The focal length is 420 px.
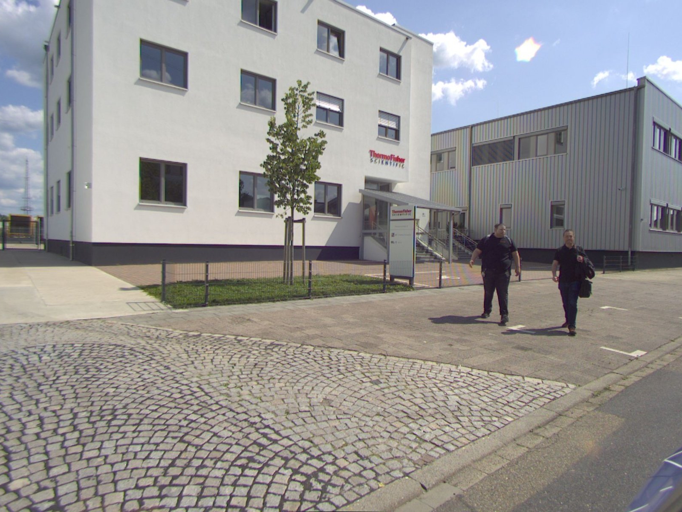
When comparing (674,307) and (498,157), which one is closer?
(674,307)

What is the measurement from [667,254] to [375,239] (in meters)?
20.8

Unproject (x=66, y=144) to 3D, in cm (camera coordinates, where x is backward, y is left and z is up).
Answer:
(-2096, 1368, 538)

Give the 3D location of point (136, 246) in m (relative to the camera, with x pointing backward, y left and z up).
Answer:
(-16.56, 8.04, 0.34)

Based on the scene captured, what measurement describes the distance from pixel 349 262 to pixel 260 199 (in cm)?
527

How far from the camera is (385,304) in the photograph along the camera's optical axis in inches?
373

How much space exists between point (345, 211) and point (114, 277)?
13195mm

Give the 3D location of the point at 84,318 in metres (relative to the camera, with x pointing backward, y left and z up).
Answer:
(-7.18, 4.36, -1.02)

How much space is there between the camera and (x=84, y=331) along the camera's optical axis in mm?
6155

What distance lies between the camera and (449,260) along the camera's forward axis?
23.9m

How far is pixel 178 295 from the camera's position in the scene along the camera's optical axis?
9106mm

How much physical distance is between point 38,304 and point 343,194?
54.7 feet

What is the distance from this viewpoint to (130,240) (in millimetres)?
16421

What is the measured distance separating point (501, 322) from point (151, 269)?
1207cm

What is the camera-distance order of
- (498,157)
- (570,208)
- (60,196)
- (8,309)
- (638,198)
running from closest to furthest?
1. (8,309)
2. (60,196)
3. (638,198)
4. (570,208)
5. (498,157)

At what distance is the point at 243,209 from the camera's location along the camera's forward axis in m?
19.6

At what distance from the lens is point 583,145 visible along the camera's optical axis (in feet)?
89.1

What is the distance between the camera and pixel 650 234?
25.4 m

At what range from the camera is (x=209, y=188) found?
1833 centimetres

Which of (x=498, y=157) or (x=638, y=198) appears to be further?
(x=498, y=157)

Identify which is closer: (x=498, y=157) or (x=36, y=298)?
(x=36, y=298)

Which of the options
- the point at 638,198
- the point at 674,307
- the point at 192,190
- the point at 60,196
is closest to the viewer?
the point at 674,307

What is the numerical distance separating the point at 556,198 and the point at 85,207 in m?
27.5
